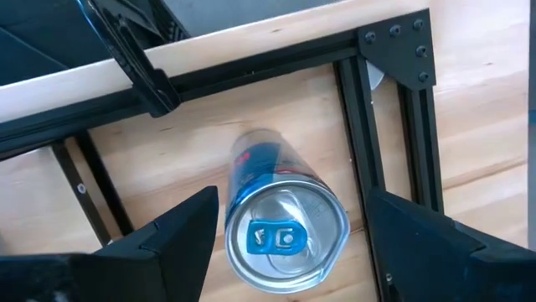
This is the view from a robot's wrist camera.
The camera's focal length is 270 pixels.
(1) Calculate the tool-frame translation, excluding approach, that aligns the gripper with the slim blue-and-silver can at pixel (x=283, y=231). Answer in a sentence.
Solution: Lining up the fingers on the slim blue-and-silver can at pixel (x=283, y=231) means moving them 7 millimetres to the left and 14 millimetres down.
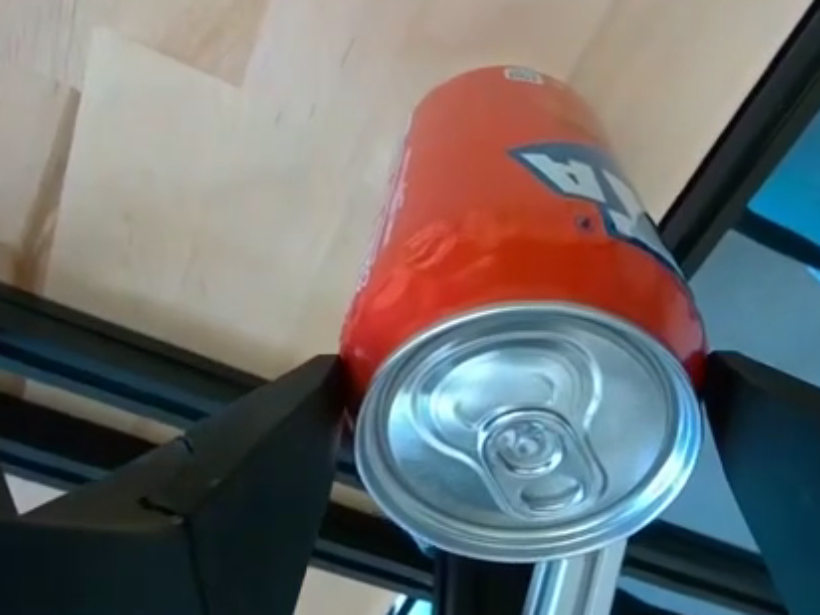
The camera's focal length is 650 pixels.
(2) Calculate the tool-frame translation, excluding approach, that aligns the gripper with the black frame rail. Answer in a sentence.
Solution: Lining up the fingers on the black frame rail means moving them 82 millimetres to the right and 35 millimetres up.
